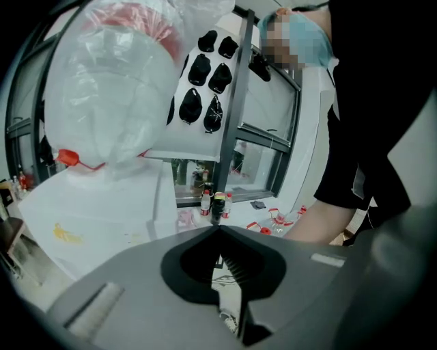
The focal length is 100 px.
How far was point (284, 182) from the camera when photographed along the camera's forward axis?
116.3 cm

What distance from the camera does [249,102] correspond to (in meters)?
0.724

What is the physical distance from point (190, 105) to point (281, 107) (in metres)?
0.950

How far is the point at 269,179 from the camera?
50.83 inches

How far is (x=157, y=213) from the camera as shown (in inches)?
4.03

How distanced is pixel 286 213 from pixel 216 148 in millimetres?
957

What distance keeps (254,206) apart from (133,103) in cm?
105.5

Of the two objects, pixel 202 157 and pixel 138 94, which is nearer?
pixel 138 94

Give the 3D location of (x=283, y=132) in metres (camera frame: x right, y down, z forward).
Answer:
(0.745, -0.473, 1.012)

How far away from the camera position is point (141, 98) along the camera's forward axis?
0.093 m

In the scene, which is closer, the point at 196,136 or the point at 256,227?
the point at 256,227

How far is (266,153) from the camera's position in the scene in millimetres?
1092

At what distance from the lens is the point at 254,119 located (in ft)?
2.608

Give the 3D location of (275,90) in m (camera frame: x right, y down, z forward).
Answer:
(0.575, -0.845, 0.785)

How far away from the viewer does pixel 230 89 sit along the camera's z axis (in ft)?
2.119

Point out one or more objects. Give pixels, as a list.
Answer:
- water bottle [123, 90]

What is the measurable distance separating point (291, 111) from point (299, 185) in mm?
899

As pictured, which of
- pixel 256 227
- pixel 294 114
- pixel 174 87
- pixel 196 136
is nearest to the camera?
pixel 174 87
